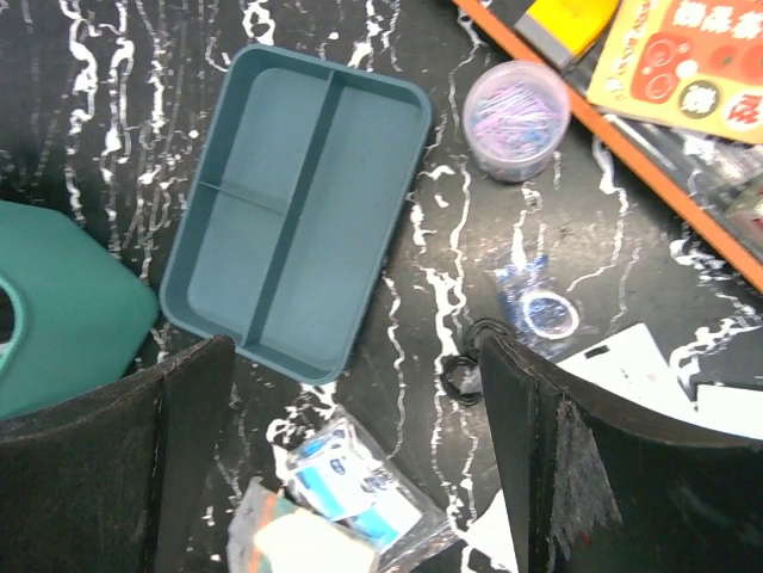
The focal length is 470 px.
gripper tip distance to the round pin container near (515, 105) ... 18.8 cm
